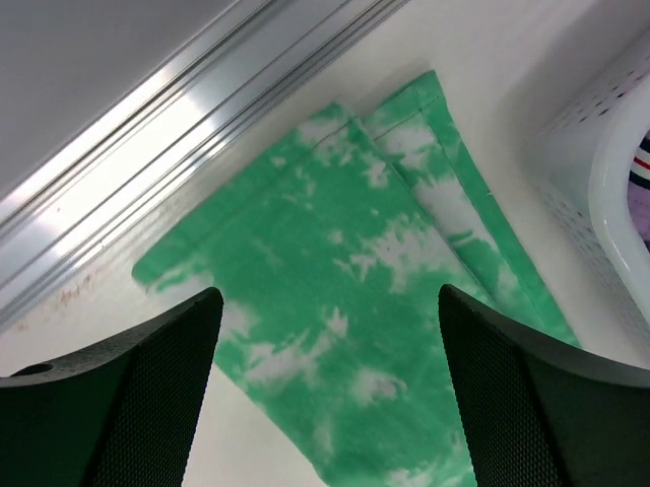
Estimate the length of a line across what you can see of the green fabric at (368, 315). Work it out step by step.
Physical span ≈ 13.7 cm
Endpoints: (263, 409), (448, 246)
Span in pixels = √((448 − 263)² + (409 − 246)²) = 247 px
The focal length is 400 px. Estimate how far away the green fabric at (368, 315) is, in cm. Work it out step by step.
Distance = focal length × physical span ÷ span in pixels = 400 × 13.7 ÷ 247 = 22.2 cm
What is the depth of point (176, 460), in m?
0.107
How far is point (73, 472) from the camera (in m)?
0.069
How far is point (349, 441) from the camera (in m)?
0.230
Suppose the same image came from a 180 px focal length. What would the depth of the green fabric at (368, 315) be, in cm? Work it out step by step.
Distance = focal length × physical span ÷ span in pixels = 180 × 13.7 ÷ 247 = 10.0 cm
